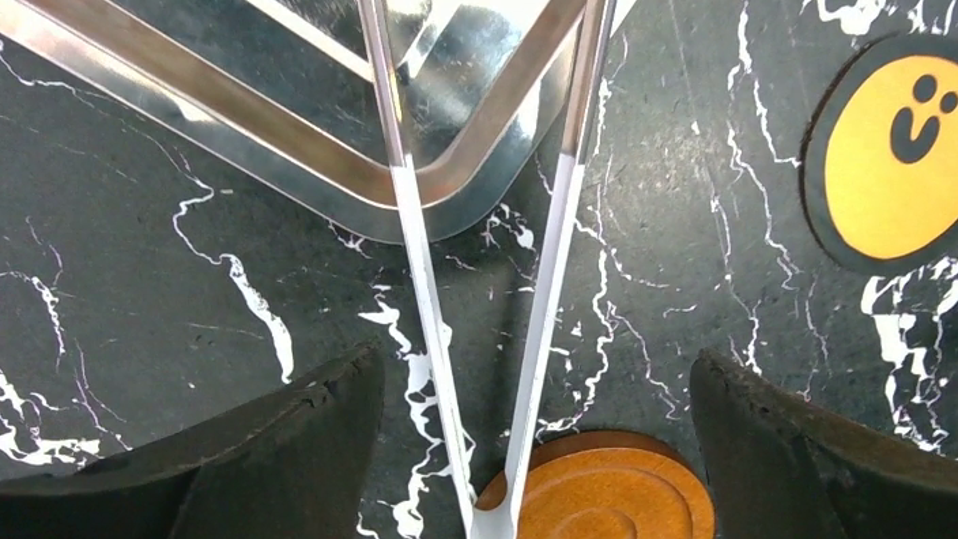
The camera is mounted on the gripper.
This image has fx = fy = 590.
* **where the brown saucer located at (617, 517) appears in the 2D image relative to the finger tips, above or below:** below
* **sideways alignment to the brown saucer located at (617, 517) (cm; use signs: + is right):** 3.4
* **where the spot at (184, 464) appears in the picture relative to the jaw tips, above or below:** below
